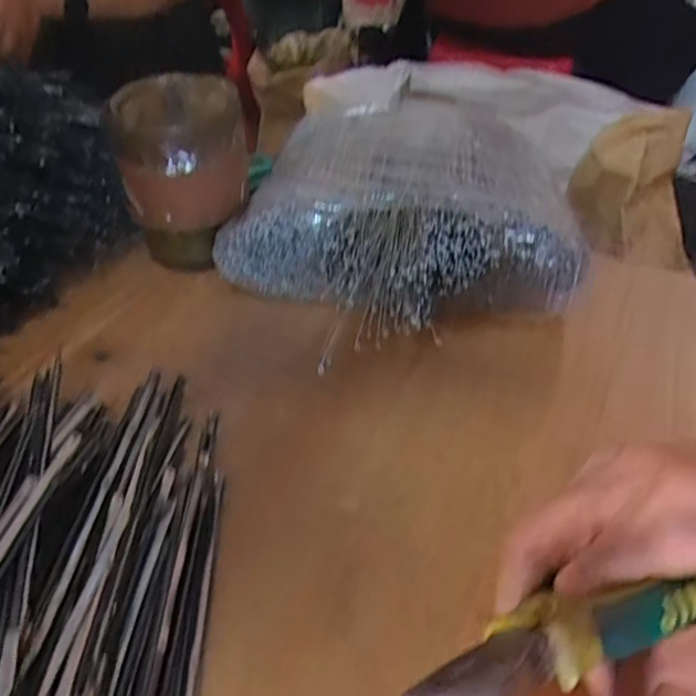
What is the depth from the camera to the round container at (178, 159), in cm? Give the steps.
Edge pixels: (180, 72), (181, 270)
True span parallel to the image plane ≈ 13.4 cm
Apparent span = √((181 − 180)² + (270 − 72)²) = 198 px
Focal length ≈ 630 px
Depth = focal length × true span / apparent span = 630 × 13.4 / 198 = 42.6 cm
